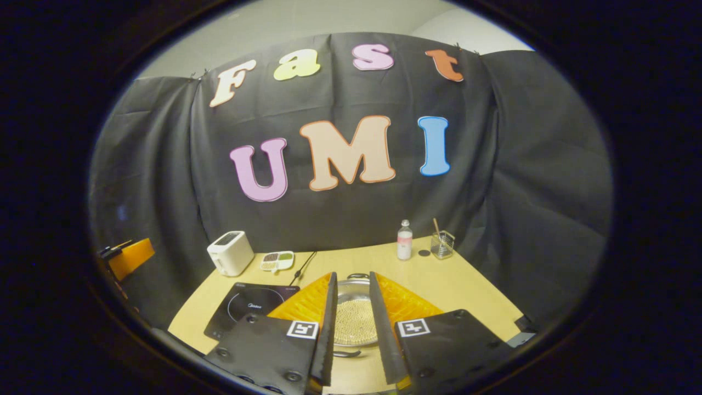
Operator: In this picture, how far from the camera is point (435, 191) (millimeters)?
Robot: It's 772 millimeters away.
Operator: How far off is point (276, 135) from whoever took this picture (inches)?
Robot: 25 inches or so.
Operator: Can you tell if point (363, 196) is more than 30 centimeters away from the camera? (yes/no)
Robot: yes
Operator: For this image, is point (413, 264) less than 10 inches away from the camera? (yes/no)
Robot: no
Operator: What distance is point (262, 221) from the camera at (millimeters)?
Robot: Roughly 747 millimeters.
